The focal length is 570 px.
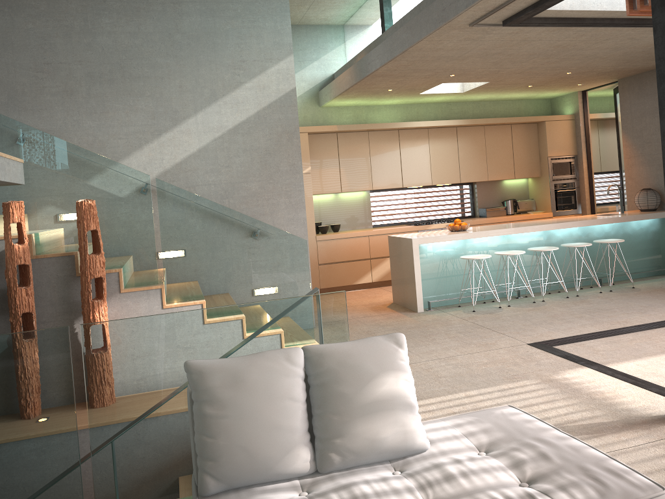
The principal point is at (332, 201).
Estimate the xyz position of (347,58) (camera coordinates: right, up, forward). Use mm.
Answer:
(251, 2356, 9449)

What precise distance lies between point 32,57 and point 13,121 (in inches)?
62.0

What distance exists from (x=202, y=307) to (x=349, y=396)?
2.78 m

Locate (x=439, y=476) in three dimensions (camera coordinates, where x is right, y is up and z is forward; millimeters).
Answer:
(404, -1040, 2169)

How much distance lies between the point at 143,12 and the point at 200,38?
0.63 m

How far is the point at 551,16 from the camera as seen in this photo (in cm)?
519

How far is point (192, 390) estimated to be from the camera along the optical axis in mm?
2256

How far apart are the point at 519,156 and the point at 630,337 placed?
514 cm

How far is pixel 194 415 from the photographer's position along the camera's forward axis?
2240mm

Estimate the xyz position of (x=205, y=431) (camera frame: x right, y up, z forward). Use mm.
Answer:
(-485, -878, 2194)

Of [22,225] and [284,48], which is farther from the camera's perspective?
[284,48]

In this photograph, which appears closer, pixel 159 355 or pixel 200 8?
pixel 159 355

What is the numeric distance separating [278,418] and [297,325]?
0.79 metres

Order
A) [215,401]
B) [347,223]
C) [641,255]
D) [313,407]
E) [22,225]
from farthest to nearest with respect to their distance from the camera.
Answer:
[347,223]
[641,255]
[22,225]
[313,407]
[215,401]

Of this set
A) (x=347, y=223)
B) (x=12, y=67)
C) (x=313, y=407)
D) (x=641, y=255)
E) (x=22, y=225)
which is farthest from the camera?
(x=347, y=223)

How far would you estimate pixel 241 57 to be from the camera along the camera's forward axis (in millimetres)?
6400

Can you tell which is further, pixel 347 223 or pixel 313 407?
pixel 347 223

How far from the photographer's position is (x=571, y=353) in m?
4.85

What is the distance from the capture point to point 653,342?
5.05 meters

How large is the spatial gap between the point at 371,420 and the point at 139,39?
5.09m

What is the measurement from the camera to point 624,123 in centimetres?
894

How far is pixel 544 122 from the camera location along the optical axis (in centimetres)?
987

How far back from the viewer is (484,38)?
579cm
